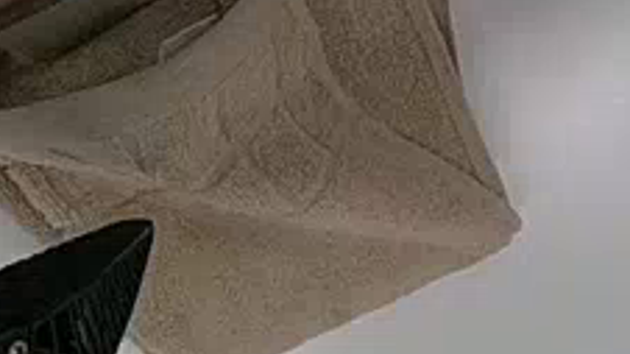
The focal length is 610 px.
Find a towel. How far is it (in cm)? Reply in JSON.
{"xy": [221, 98], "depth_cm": 23.0}
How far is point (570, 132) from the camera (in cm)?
33.6
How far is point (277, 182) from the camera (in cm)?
25.1
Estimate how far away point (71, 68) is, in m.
0.222
